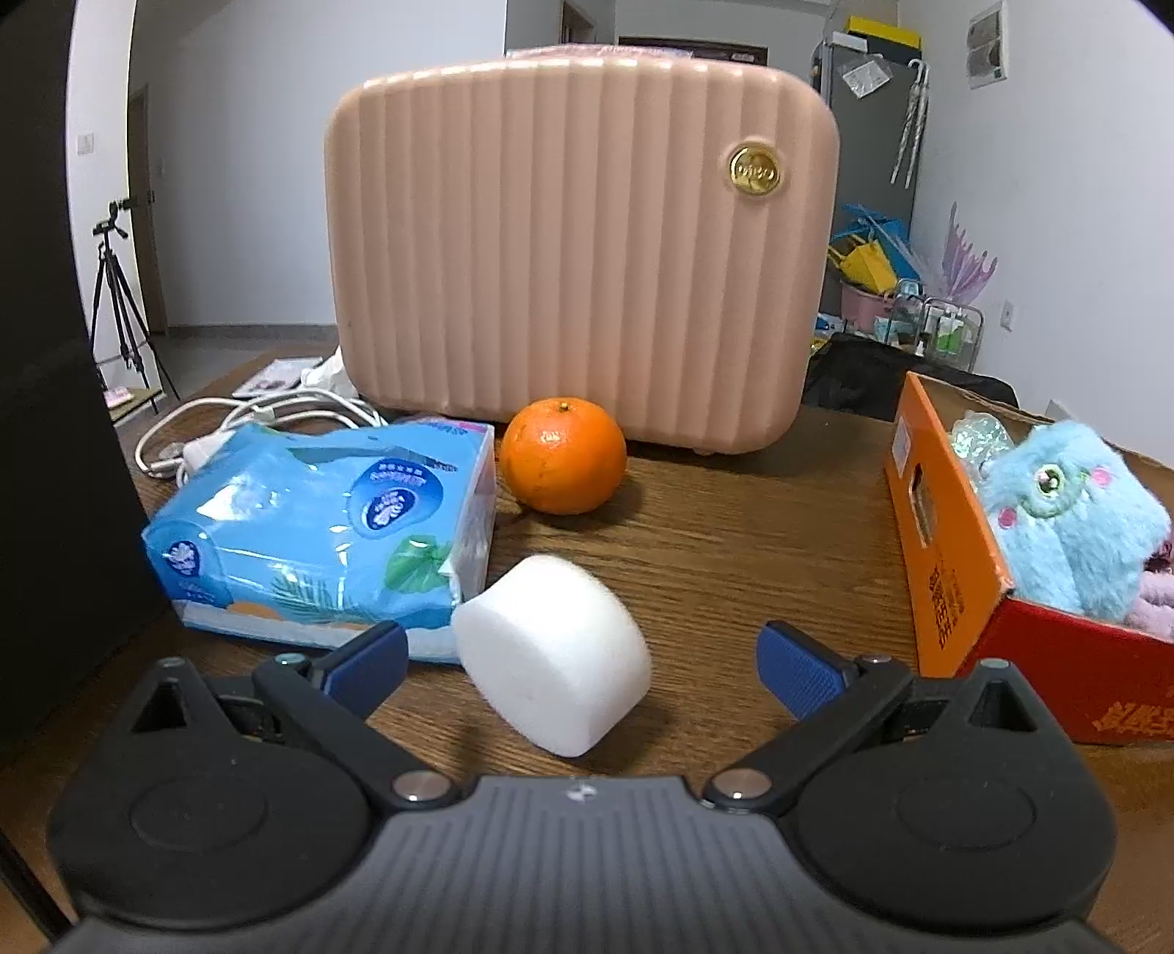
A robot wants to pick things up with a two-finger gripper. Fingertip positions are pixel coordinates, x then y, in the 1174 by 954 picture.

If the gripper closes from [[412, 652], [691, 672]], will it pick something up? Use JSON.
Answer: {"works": true}

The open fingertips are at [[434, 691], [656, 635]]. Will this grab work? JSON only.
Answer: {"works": true}

